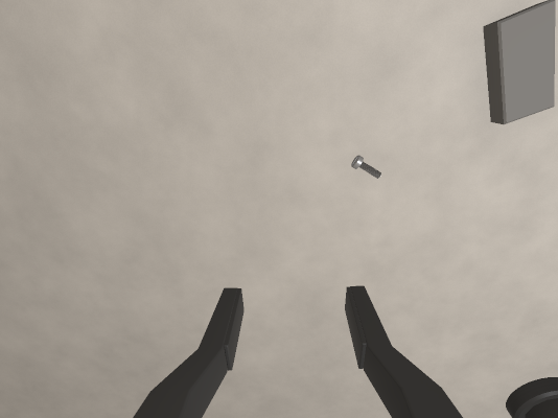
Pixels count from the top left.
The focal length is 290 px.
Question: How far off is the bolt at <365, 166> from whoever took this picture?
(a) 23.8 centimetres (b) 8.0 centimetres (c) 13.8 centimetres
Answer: a

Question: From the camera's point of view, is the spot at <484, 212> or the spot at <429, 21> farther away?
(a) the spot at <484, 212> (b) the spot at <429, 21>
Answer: a

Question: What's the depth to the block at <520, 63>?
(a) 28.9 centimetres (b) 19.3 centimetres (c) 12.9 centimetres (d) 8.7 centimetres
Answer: b

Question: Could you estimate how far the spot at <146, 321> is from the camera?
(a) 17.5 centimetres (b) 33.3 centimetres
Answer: b

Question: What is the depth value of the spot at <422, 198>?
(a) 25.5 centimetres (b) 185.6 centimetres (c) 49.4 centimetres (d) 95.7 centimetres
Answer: a

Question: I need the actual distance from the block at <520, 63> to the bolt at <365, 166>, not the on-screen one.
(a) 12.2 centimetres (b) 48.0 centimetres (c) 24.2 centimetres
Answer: a

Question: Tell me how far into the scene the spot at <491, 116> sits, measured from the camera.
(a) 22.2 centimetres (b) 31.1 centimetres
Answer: a

